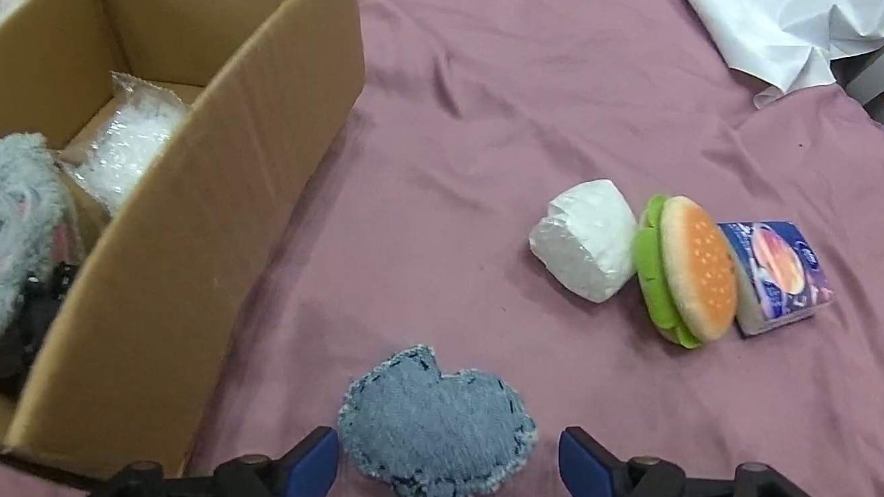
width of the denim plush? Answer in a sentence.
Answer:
The width of the denim plush is 6.2 cm.
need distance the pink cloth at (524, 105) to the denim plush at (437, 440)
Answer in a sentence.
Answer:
Going straight from the pink cloth to the denim plush covers 17.8 cm.
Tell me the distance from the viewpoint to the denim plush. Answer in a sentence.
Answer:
In camera coordinates, the denim plush has a depth of 15.2 cm.
